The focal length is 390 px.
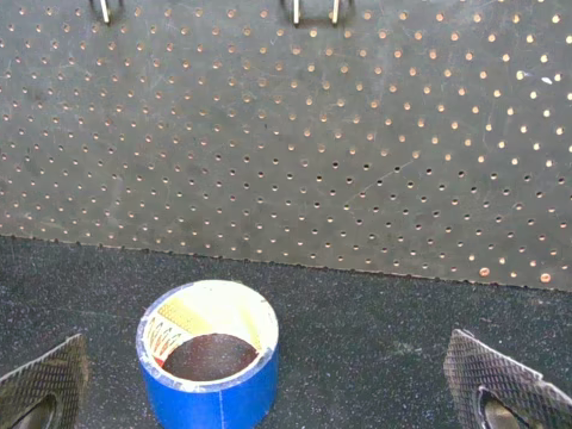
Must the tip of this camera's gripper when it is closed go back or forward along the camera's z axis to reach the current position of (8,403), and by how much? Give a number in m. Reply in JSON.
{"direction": "back", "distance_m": 0.033}

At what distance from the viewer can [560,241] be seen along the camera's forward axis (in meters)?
0.333

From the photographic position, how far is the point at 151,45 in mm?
313

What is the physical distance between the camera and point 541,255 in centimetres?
34.0

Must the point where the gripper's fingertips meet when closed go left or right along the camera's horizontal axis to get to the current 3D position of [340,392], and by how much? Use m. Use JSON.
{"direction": "right", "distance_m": 0.040}

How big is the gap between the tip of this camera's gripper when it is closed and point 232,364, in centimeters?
19.0

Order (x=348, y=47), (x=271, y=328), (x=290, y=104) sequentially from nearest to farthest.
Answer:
(x=271, y=328)
(x=348, y=47)
(x=290, y=104)

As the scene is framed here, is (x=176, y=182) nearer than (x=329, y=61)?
No

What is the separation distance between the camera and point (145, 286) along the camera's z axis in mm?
346

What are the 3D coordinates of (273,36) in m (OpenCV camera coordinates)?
(-0.010, -0.136, 0.299)

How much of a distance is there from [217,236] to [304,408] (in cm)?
18.3

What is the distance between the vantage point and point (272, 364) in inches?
8.94

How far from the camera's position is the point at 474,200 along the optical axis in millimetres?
330

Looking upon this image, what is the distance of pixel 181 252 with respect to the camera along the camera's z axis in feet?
1.277

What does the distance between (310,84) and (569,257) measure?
0.858 feet

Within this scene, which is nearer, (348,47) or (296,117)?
(348,47)

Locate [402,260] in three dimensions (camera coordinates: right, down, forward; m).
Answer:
(0.105, 0.042, 0.358)

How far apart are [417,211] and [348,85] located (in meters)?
0.122

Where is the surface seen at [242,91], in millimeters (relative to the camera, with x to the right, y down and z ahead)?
(-36, -101, 318)

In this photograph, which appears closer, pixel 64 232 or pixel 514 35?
pixel 514 35

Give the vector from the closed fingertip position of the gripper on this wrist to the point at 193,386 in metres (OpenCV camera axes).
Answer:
(-0.044, 0.059, 0.103)

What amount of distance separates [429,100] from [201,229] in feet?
0.748

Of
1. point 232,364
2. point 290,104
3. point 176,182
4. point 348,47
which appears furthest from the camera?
point 176,182

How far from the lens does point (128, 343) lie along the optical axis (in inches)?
11.33

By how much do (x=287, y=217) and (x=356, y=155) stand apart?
83 mm

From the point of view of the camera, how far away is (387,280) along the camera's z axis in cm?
36.0

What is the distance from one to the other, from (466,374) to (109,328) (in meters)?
0.283
